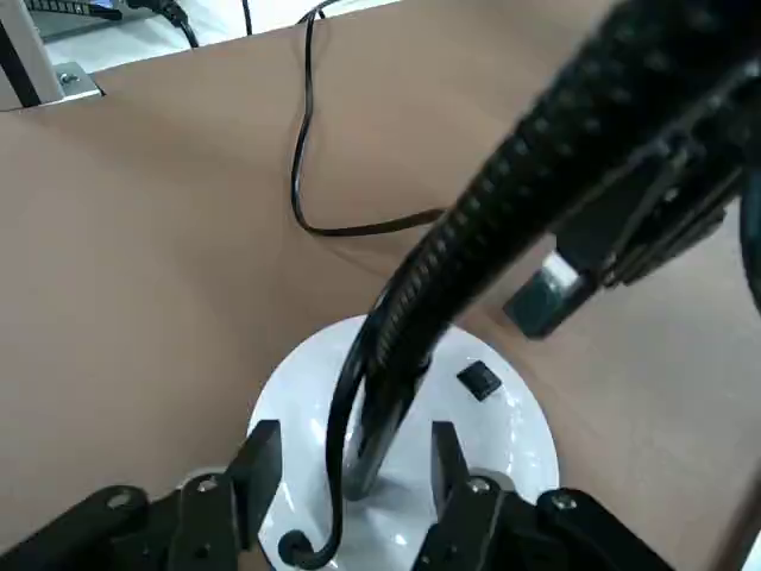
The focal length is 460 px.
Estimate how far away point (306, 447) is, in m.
0.198
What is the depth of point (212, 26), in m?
0.402
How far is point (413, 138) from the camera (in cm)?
35.2
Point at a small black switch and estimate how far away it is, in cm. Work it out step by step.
Position in the image: (480, 382)
Edge pixels: (467, 368), (492, 392)
Size in the image = sqrt((492 - 467)^2 + (392 - 368)^2) = 35 px
True size ≈ 1.6 cm
Distance from the camera = focal length * true size / size in the image = 460 * 1.6 / 35 = 21.0 cm
